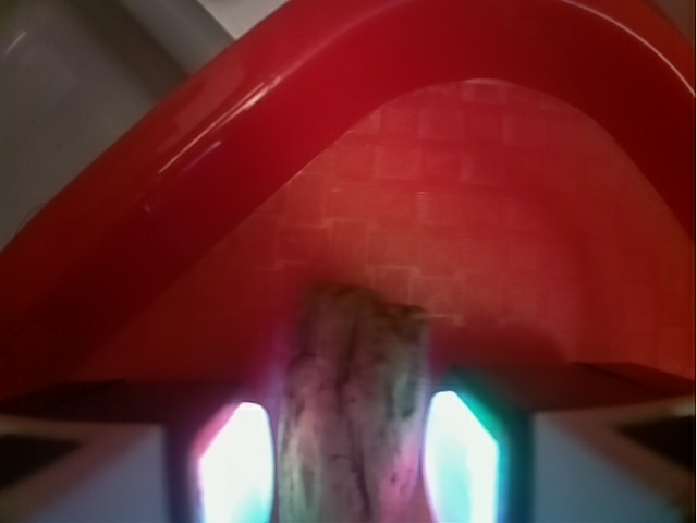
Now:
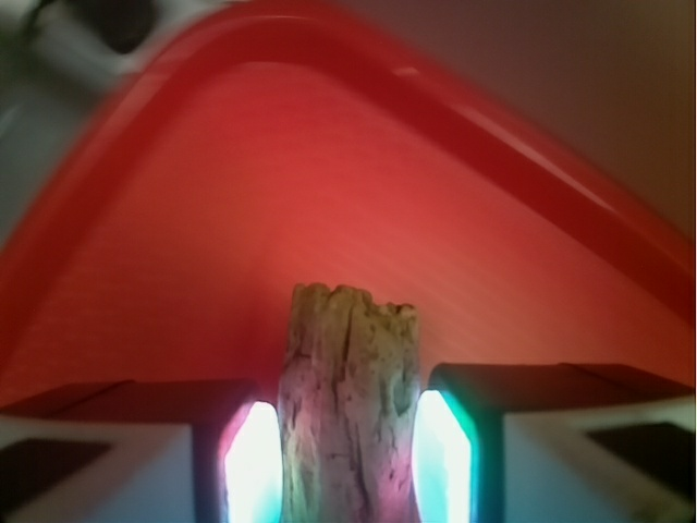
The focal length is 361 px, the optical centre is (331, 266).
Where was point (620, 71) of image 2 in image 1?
out of view
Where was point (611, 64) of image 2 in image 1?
out of view
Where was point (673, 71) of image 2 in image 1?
out of view
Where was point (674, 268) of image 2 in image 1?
out of view
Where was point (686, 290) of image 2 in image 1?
out of view
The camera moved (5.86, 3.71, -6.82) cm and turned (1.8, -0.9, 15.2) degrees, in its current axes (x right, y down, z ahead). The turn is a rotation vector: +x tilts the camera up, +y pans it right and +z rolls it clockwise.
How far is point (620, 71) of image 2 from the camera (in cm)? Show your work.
Match in image 1: out of view, so can't triangulate
Depth ~ 13.1 cm
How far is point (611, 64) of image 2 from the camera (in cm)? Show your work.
Match in image 1: out of view, so can't triangulate
Depth ~ 13.1 cm
